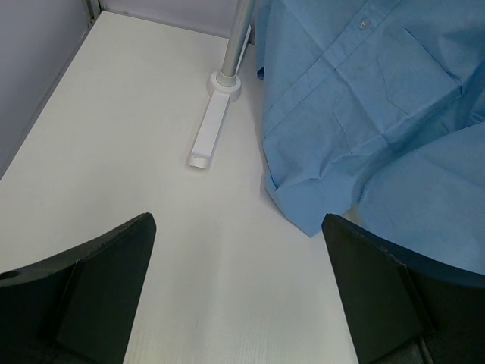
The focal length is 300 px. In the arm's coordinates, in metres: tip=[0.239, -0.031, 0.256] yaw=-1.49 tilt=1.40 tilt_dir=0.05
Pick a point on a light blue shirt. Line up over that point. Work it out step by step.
Light blue shirt: pixel (363, 99)
Spot straight below the gripper: (205, 301)
Gap right in the image ~ 0.170 m
Gap up in the image ~ 0.220 m
Image right, in the arm's axes = (cos(yaw), sin(yaw)) = (cos(-1.49), sin(-1.49)) = (0.081, -0.997)
Image up, in the arm's axes = (-sin(yaw), cos(yaw)) = (0.997, 0.081)
Move = gap right * image right + gap up * image up = 0.170 * (0.081, -0.997) + 0.220 * (0.997, 0.081) = (0.233, -0.152) m
New position = tip + move = (0.239, -0.031) + (0.233, -0.152) = (0.472, -0.183) m
Distance to move = sqrt(0.233**2 + (-0.152)**2) = 0.278 m
Lined up already (within 0.02 m)? 0.278 >= 0.02, so no
